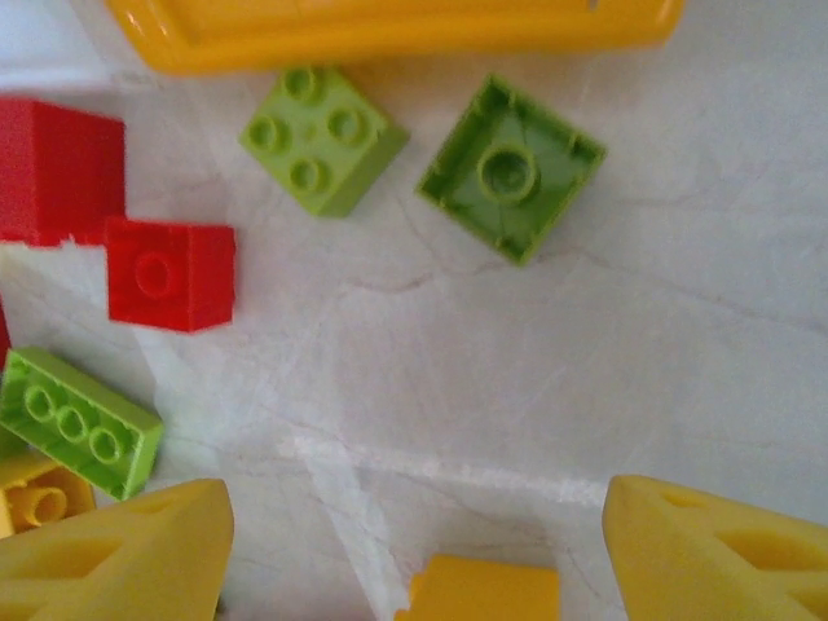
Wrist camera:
- If the robot shifts sideways to the camera's left, does it go away from or toward the long green brick at [78, 421]?
- Toward
- If I stand where the camera is, which way do I move my hand to go from the long green brick at [78, 421] to the darker green brick at [510, 166], left or right?
- Right
- If I exchange the positions of the red brick at [170, 273] and the darker green brick at [510, 166], which way does the darker green brick at [510, 166] travel in this photo, right or left?
- Left
